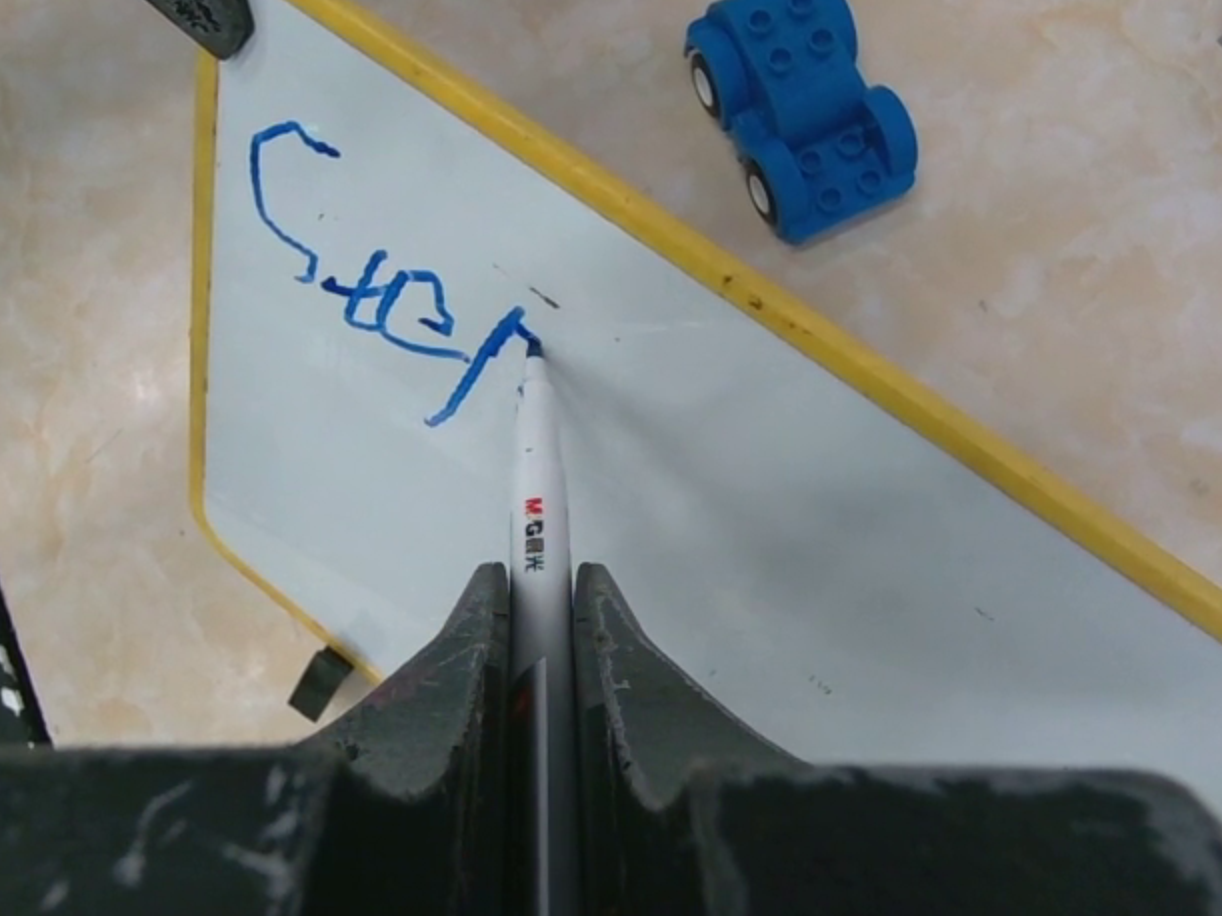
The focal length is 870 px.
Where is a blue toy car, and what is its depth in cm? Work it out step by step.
Pixel: (819, 129)
Edges: (731, 139), (858, 72)
Apparent size = √((858 - 731)² + (139 - 72)²) = 144 px
Physical size ≈ 5.0 cm
Distance from the camera = focal length × physical size / apparent size = 870 × 5.0 / 144 = 30.2 cm
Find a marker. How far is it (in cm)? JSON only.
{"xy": [541, 567], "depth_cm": 13.6}
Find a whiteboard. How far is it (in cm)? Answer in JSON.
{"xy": [889, 617], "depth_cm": 17.1}
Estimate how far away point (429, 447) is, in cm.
21.8
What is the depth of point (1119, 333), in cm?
32.1
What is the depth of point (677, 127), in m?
0.34
